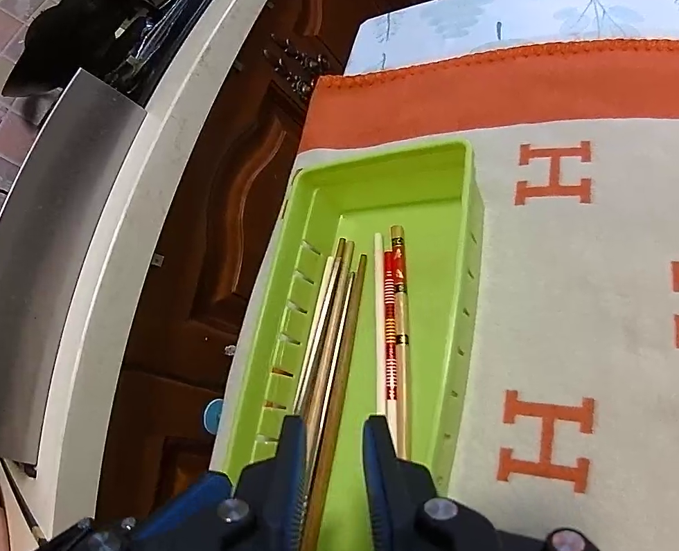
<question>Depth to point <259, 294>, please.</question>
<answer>That's 30.7 centimeters.</answer>
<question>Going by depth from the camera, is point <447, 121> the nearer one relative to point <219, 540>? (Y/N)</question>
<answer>N.</answer>
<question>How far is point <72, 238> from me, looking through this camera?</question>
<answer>Roughly 31.6 centimeters from the viewpoint.</answer>
